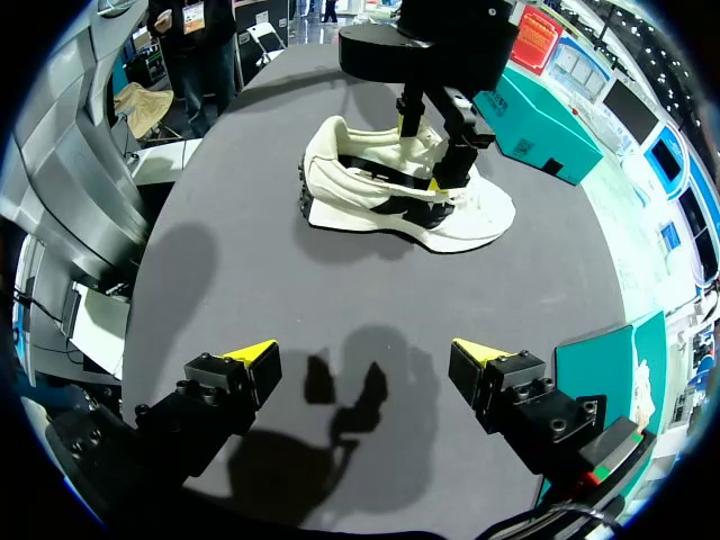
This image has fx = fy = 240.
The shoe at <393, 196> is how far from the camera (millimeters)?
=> Approximately 230 mm.
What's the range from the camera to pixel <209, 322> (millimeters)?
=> Approximately 223 mm.
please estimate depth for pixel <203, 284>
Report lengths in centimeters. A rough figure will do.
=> Approximately 24 cm.
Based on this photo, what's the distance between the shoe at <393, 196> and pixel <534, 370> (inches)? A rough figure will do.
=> Approximately 8 in.
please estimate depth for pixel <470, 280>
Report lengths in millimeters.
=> Approximately 285 mm.
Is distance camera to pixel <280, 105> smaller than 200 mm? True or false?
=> False.
